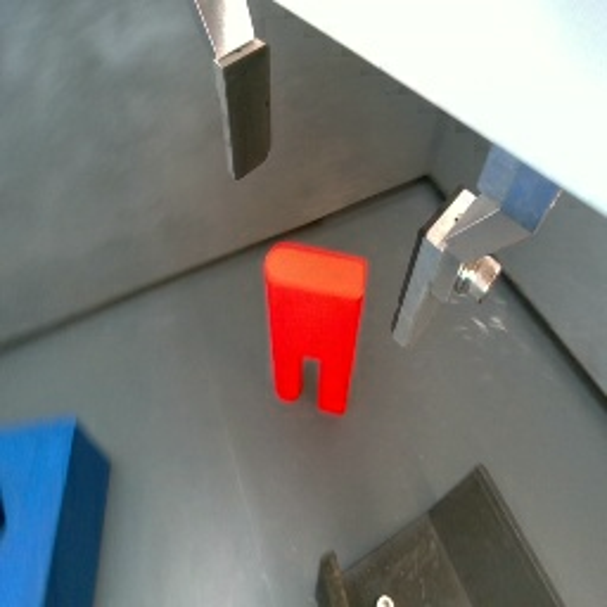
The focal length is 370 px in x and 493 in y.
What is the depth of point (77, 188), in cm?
28.6
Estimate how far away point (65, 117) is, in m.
0.279
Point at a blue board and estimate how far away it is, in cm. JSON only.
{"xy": [53, 482], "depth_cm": 19.3}
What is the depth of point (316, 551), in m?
0.223
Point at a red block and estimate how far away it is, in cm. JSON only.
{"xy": [314, 295], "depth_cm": 18.9}
